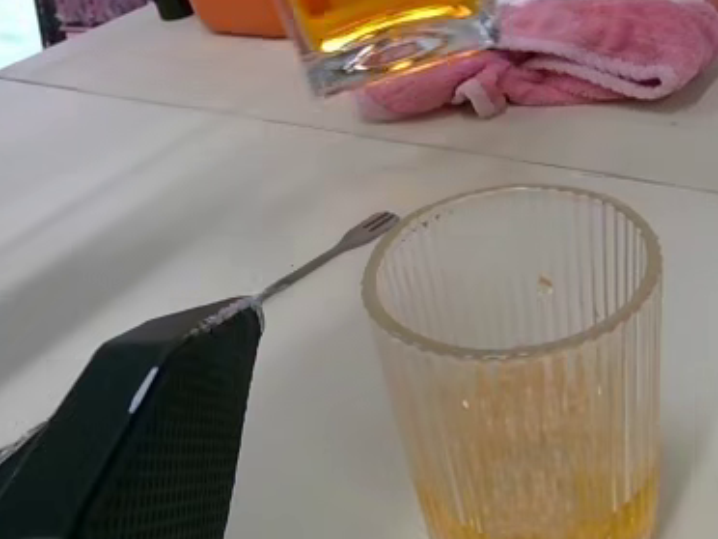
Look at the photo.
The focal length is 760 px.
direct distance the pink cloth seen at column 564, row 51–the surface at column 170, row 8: 0.478 meters
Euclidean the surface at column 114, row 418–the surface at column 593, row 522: 0.148 meters
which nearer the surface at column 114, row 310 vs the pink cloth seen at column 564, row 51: the surface at column 114, row 310
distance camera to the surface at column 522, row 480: 0.171 meters
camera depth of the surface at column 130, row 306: 0.366 meters
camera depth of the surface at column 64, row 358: 0.344 meters
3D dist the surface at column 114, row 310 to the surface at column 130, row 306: 0.007 meters
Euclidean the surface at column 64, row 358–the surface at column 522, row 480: 0.238 meters
